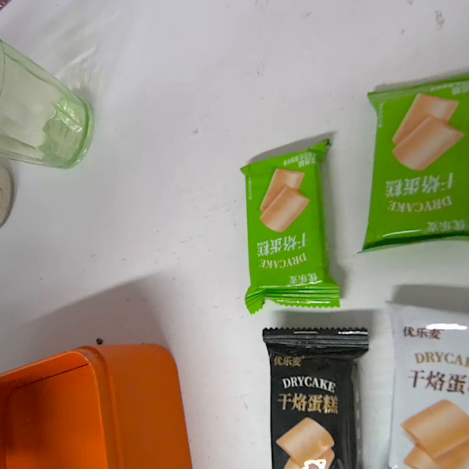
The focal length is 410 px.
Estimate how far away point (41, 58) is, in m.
0.369
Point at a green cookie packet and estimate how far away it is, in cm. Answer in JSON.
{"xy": [426, 116], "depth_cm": 18.7}
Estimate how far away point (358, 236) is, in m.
0.212
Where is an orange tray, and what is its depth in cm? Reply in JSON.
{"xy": [67, 432], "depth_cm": 29.8}
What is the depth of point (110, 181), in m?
0.308
